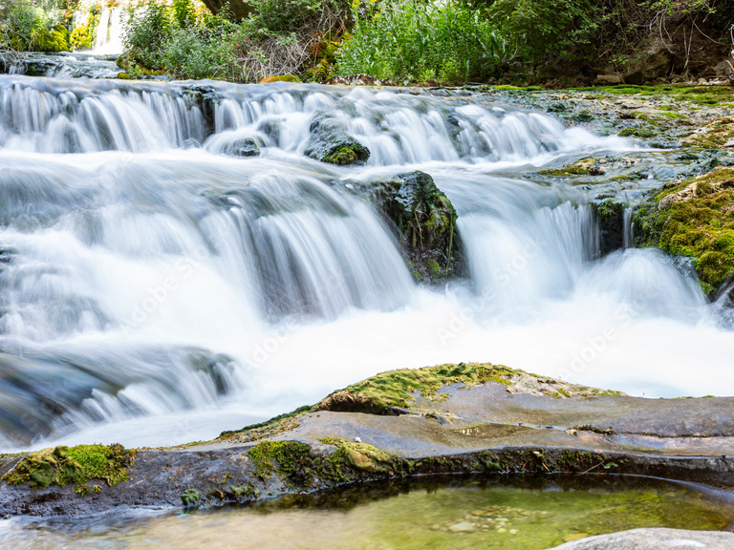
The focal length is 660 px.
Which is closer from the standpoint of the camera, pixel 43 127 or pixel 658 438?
pixel 658 438

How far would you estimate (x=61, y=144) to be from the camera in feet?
28.4

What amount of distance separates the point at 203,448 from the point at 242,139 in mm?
7249

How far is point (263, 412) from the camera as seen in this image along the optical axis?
3952mm

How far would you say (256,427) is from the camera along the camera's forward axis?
2894 millimetres

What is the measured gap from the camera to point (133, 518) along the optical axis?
204cm

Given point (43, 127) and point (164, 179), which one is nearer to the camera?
point (164, 179)

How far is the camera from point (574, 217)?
6921mm

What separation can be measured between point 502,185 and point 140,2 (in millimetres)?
16784

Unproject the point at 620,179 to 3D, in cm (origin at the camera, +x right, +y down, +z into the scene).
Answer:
(284, -106, 735)

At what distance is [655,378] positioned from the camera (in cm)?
483

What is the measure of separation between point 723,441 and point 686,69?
12834 millimetres

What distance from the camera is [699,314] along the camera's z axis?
578 cm

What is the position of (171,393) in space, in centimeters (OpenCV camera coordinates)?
(-116, 71, 398)

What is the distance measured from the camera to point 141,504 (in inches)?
82.7

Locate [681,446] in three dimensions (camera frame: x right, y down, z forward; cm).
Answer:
(113, 61, 235)

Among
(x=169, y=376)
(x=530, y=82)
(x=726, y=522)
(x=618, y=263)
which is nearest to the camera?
(x=726, y=522)

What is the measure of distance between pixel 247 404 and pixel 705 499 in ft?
9.00

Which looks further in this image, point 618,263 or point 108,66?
point 108,66

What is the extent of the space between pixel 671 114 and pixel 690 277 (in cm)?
557

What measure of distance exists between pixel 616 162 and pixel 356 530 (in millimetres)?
7217

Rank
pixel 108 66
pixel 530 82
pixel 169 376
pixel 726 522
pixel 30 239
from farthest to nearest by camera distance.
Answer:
pixel 108 66, pixel 530 82, pixel 30 239, pixel 169 376, pixel 726 522

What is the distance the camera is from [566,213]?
699 centimetres
